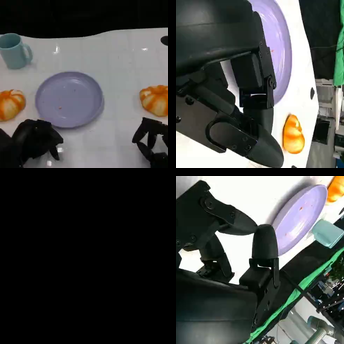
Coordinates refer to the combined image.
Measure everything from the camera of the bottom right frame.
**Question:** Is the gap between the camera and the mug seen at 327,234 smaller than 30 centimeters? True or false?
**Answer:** False.

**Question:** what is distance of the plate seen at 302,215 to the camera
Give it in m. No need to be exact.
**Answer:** Roughly 0.36 meters.

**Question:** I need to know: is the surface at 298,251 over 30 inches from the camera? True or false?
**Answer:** False.

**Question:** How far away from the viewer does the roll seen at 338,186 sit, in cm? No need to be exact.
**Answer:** Estimated at 34 centimeters.

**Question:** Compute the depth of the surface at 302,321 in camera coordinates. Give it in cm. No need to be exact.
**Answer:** Around 154 centimeters.

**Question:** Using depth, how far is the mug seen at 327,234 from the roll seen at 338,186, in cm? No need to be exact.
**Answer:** Approximately 17 centimeters.

